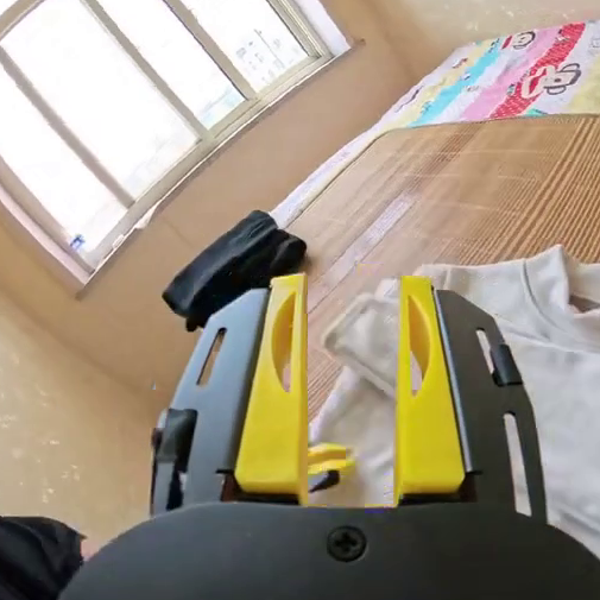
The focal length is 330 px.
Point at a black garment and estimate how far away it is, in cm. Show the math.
Location: (257, 250)
Edges: (180, 315), (285, 232)
Size in pixels = √((285 − 180)² + (315 − 232)²) = 134 px
Actual size ≈ 32.2 cm
Depth = focal length × actual size ÷ size in pixels = 330 × 32.2 ÷ 134 = 79.3 cm
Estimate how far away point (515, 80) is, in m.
0.799
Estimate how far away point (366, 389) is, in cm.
41.0
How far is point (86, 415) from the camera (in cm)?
108.8
